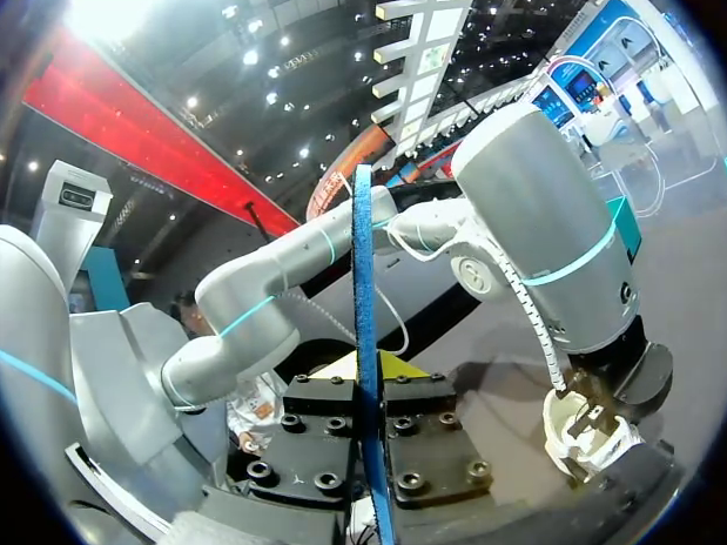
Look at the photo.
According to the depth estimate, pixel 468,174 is 15 cm from the camera.
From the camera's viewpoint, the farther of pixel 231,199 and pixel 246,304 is pixel 231,199.
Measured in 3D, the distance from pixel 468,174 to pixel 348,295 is 258 cm.
